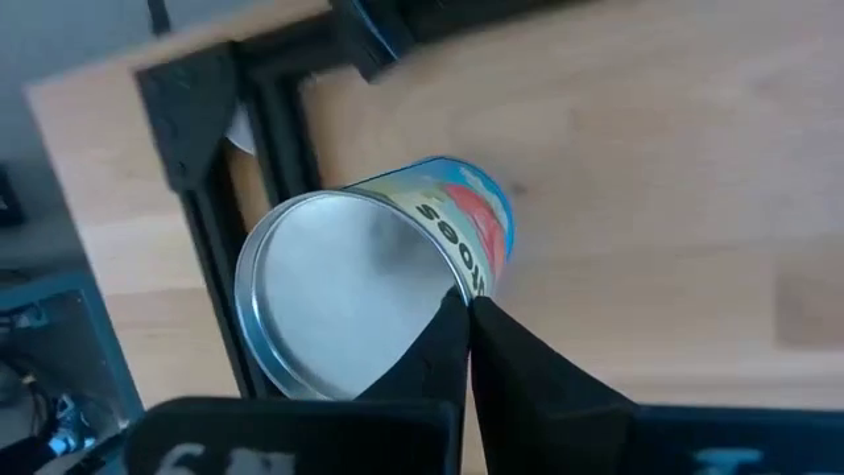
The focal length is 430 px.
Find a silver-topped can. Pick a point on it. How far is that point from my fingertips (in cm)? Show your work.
Where the fingertips would meet: at (465, 316), depth: about 11.0 cm
Silver-topped can: at (359, 251), depth: about 12.4 cm
Ahead = object depth - fingertip depth = 12.4 - 11.0 = 1.4 cm
Right of the fingertips: about -2.9 cm
Down from the fingertips: about -1.6 cm
Distance = sqrt(ahead^2 + right^2 + down^2) = sqrt(1.4^2 + (-2.9)^2 + (-1.6)^2) = 3.6 cm
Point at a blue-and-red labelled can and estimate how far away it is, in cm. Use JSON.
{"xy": [441, 190], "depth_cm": 13.2}
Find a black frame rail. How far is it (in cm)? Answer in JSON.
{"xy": [251, 71], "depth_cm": 19.2}
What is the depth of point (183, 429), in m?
0.036
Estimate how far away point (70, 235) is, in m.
1.555
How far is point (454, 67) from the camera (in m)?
0.181
